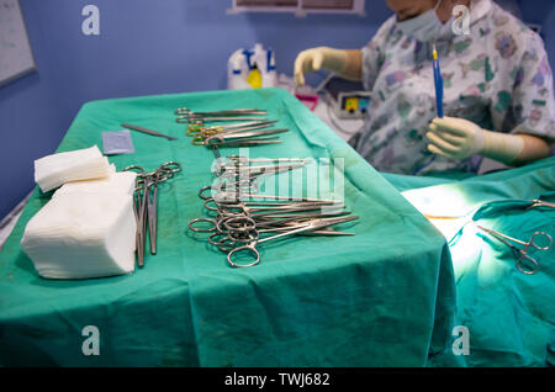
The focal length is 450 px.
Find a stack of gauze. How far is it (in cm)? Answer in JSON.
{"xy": [85, 229], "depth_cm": 51.3}
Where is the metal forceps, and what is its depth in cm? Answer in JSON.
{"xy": [290, 232], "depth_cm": 60.6}
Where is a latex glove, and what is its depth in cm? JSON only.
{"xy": [471, 141], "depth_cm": 87.9}
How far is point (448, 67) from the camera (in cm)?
96.4
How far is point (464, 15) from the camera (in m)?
0.908
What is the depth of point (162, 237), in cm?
60.7
